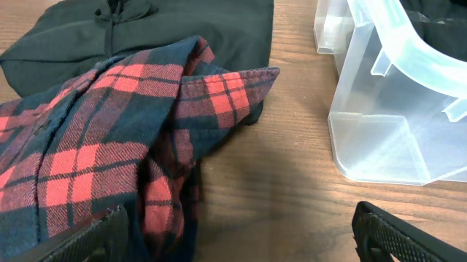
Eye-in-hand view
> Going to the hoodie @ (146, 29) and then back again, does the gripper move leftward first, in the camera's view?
Yes.
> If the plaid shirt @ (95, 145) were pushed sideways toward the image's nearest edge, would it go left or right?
Left.
